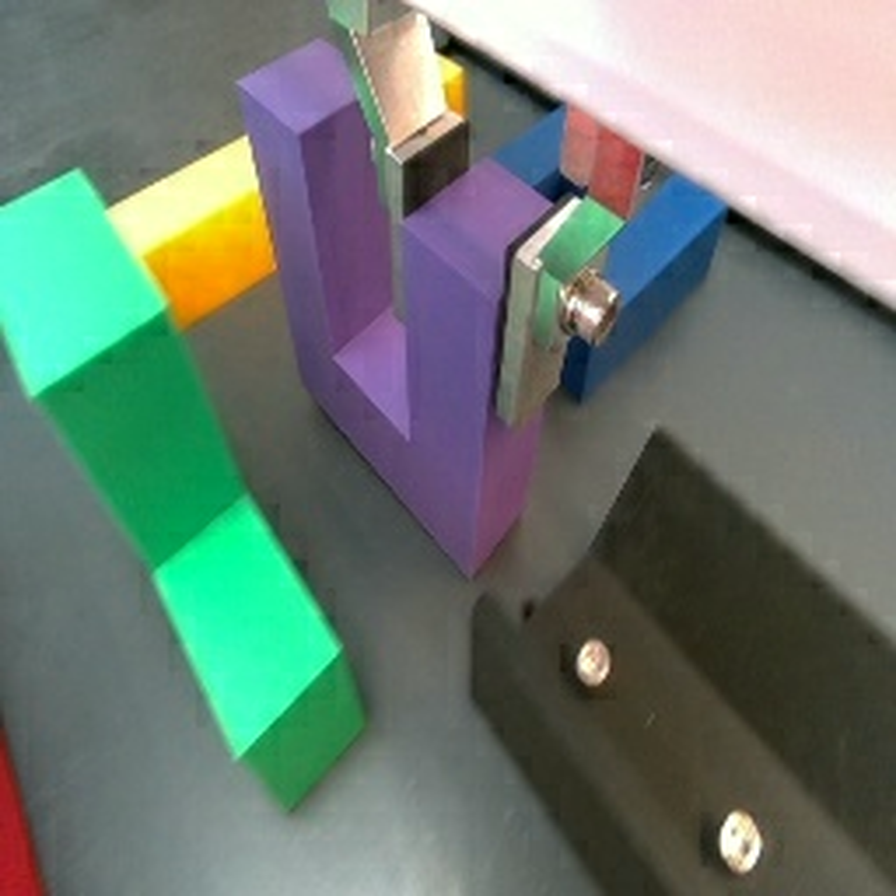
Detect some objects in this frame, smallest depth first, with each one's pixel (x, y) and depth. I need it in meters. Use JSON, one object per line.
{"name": "red block", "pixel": [607, 166], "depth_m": 0.113}
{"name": "green block", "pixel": [89, 334], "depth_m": 0.118}
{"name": "green block", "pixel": [589, 225], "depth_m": 0.120}
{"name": "green block", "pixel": [274, 677], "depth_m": 0.137}
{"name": "black metal bracket", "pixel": [694, 708], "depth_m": 0.167}
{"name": "blue block", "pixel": [666, 250], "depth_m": 0.236}
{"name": "yellow block", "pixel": [201, 229], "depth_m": 0.250}
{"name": "blue block", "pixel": [533, 159], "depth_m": 0.273}
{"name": "yellow block", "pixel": [453, 78], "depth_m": 0.306}

